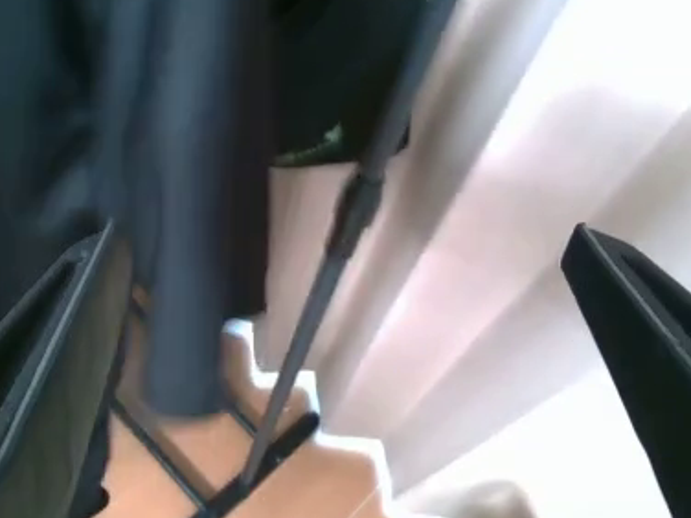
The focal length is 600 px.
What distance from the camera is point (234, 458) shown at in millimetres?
1140

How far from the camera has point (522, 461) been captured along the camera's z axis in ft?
2.732

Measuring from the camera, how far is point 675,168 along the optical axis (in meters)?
0.500

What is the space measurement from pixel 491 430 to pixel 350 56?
534mm

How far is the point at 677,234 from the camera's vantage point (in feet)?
1.680

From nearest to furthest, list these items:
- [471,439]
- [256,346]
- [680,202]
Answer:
[680,202] < [471,439] < [256,346]

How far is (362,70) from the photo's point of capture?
0.592 meters

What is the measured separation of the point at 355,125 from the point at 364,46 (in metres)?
0.093

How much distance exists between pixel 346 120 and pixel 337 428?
74.9 cm

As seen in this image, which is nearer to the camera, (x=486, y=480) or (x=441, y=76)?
(x=441, y=76)

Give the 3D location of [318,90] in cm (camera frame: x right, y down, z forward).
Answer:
(-2.8, -17.0, 60.7)

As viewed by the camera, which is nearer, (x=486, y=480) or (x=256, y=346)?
(x=486, y=480)

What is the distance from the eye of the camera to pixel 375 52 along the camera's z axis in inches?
22.78

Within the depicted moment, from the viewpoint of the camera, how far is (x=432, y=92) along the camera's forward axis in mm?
630

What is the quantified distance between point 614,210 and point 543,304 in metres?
0.167

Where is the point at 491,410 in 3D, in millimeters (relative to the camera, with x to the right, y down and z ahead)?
(198, 208, 822)

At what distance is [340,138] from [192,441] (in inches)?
29.15

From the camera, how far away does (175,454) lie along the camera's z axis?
43.77 inches

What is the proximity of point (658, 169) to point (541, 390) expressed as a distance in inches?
12.38

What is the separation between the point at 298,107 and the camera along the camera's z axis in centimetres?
62.0

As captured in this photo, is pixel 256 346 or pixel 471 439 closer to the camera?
pixel 471 439

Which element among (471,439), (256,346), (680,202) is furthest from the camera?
(256,346)

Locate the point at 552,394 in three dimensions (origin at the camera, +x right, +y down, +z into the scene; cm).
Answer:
(24.0, 15.9, 70.6)
